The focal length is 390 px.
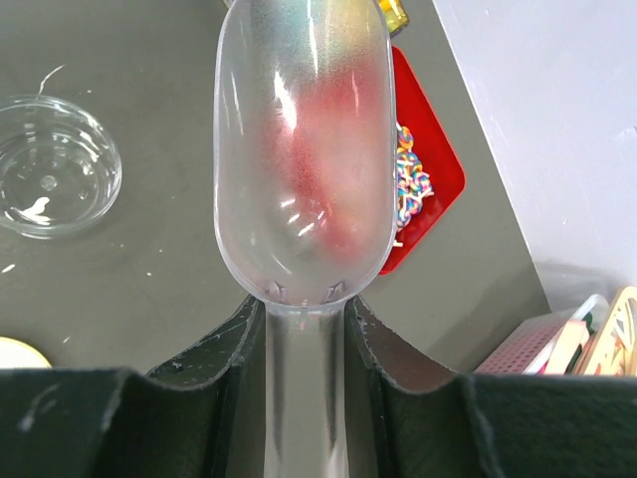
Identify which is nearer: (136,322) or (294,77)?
(294,77)

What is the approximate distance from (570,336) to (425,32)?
17.01 inches

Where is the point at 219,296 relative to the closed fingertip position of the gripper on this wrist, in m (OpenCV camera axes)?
(-0.083, 0.027, 0.193)

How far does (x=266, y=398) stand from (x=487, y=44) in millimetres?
576

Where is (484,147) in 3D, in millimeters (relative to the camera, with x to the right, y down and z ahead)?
(251, -143, 587)

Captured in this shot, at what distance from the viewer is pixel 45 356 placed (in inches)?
10.63

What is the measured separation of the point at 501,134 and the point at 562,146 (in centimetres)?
8.5

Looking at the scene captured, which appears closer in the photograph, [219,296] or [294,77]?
[294,77]

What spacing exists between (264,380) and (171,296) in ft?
0.790

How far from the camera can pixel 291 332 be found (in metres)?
0.126

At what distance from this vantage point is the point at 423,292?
48.3cm

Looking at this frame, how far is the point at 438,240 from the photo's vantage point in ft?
1.664

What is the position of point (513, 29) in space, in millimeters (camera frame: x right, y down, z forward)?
(250, -273, 495)

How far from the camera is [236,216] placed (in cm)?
12.5

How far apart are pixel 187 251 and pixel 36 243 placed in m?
0.106

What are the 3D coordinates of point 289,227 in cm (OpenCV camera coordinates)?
(-0.9, -0.5, 12.3)

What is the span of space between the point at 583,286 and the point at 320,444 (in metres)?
0.619

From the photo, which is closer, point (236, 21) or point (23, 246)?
point (236, 21)

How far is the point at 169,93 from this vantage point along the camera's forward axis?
0.333m

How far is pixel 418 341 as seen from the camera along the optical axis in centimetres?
47.1

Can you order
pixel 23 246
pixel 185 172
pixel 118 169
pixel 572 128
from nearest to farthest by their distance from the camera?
pixel 23 246
pixel 118 169
pixel 185 172
pixel 572 128

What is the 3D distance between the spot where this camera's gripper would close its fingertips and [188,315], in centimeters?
21.0

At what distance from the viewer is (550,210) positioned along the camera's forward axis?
57.4 centimetres

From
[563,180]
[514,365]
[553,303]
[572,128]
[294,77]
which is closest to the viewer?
[294,77]

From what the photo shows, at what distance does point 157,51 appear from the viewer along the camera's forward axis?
1.084 ft

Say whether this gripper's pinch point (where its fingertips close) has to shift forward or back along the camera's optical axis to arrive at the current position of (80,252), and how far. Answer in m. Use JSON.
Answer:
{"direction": "forward", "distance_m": 0.138}

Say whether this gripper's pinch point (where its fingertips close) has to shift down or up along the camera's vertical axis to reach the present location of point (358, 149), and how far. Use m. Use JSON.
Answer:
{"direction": "up", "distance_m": 0.050}
